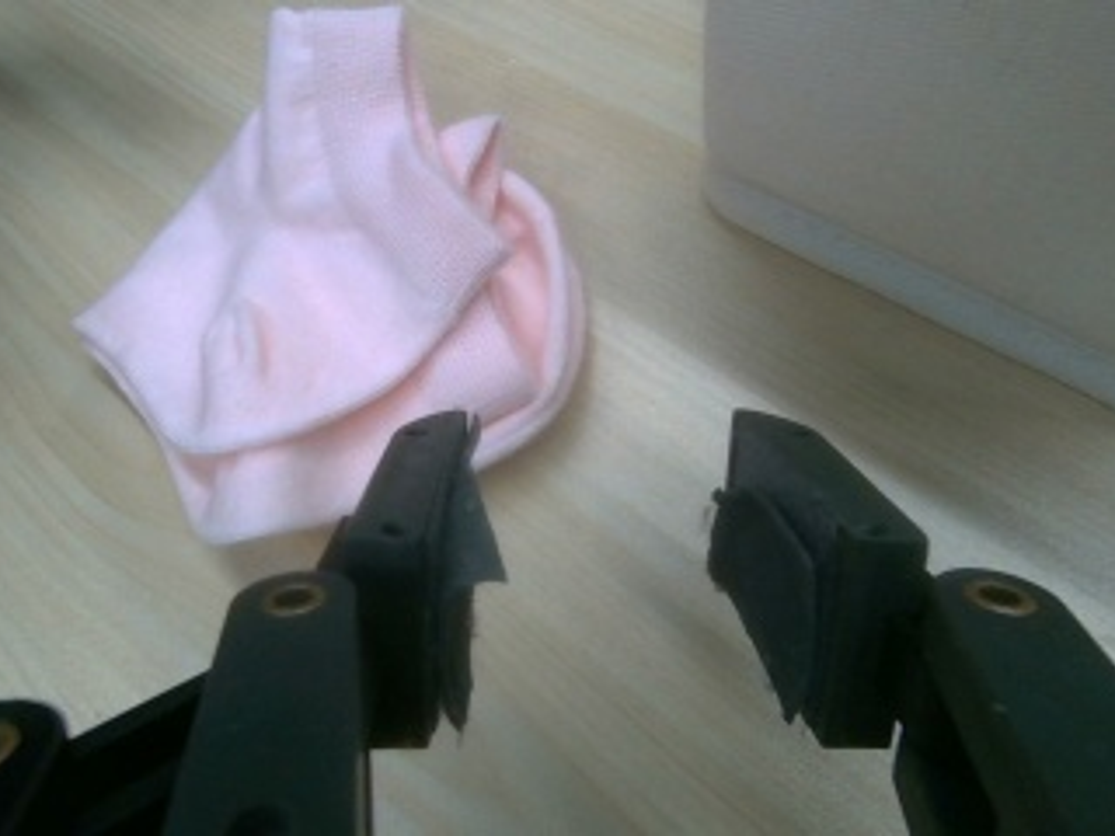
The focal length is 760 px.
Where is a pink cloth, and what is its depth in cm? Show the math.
Location: (346, 301)
Endpoints: (126, 390), (504, 167)
Size in the image = sqrt((504 - 126)^2 + (390 - 167)^2) = 439 px
True size: about 9.0 cm
Depth = focal length * true size / size in the image = 760 * 9.0 / 439 = 15.6 cm
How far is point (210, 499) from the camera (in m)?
0.14
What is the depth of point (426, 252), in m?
0.14
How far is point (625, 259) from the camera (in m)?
0.16
